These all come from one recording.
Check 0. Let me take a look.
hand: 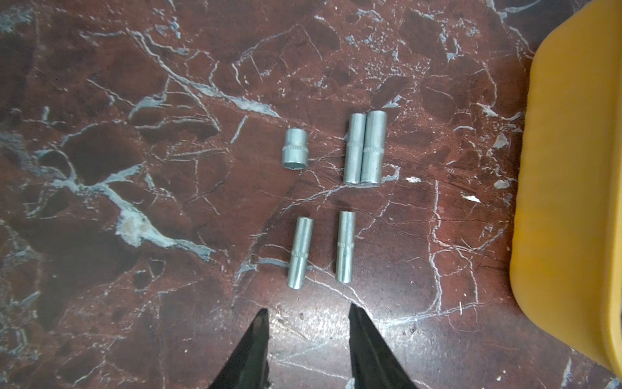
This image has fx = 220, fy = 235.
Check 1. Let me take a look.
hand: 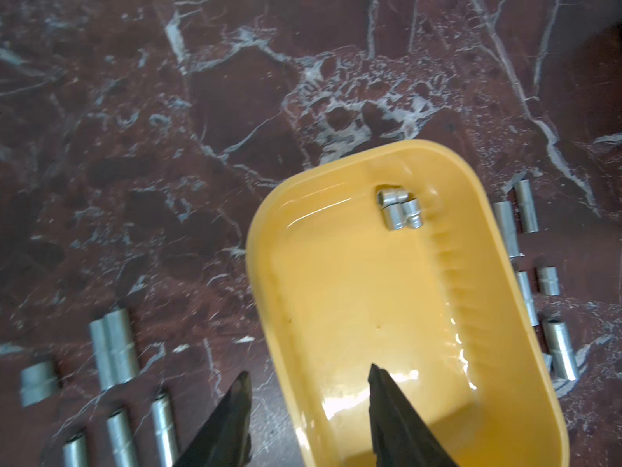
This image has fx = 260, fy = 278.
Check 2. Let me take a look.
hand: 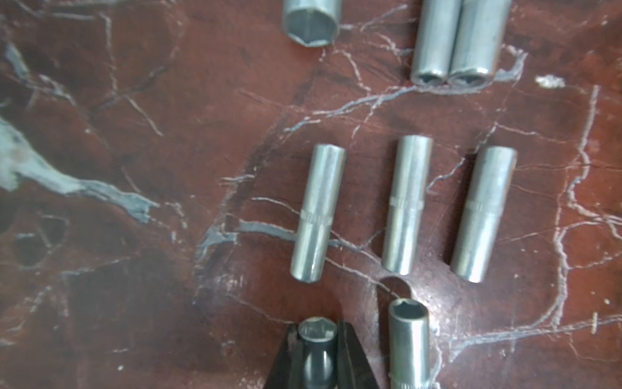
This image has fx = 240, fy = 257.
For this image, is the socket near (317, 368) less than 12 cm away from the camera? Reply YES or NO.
YES

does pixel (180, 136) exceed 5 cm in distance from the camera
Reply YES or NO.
YES

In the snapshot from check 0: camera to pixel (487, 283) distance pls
17.0 cm

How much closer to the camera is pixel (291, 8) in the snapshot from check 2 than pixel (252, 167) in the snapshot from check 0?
8.9 cm

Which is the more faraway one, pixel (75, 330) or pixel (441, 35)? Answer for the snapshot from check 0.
Pixel (441, 35)

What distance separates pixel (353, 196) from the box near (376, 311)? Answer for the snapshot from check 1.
9.6 cm

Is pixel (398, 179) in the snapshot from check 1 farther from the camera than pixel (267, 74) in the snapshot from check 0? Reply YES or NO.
YES

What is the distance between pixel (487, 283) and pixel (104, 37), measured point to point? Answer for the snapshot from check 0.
32.8 cm

